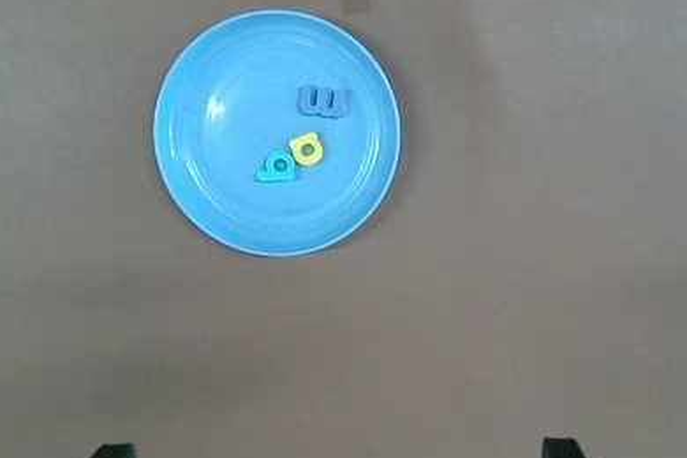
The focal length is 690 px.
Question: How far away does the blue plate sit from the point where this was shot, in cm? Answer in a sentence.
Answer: The blue plate has a depth from the camera of 57.2 cm.

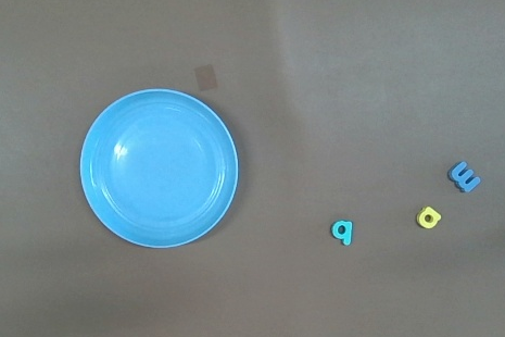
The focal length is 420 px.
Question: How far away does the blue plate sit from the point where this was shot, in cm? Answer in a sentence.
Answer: The blue plate has a depth from the camera of 54.4 cm.

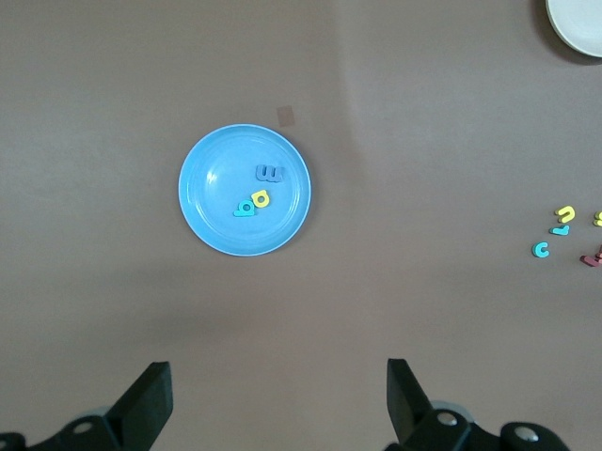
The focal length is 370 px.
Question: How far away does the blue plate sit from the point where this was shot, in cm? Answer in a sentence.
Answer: The blue plate has a depth from the camera of 56.1 cm.

